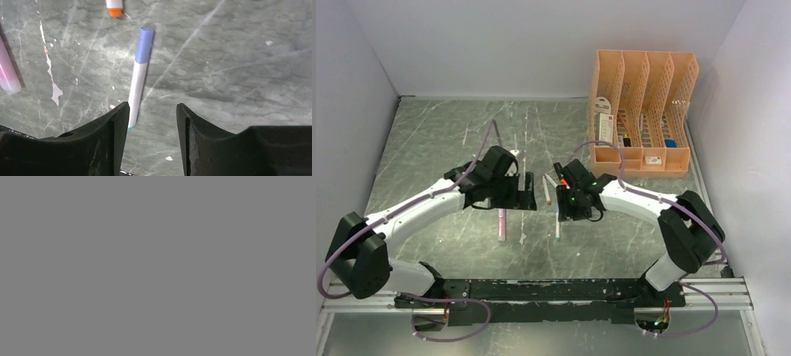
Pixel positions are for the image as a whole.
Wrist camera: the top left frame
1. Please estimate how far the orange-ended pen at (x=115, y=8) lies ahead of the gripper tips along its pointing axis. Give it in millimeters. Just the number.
50
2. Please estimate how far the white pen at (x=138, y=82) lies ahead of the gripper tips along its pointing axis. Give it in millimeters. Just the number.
29
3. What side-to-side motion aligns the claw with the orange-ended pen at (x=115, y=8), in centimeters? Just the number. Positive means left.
3
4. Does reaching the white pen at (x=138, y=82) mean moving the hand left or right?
left
